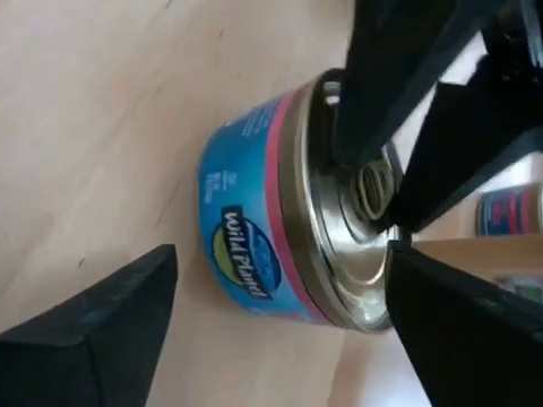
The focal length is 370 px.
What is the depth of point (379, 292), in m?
0.126
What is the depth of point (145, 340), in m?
0.084
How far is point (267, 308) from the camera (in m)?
0.131
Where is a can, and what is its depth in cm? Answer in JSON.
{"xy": [295, 247], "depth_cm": 11.0}
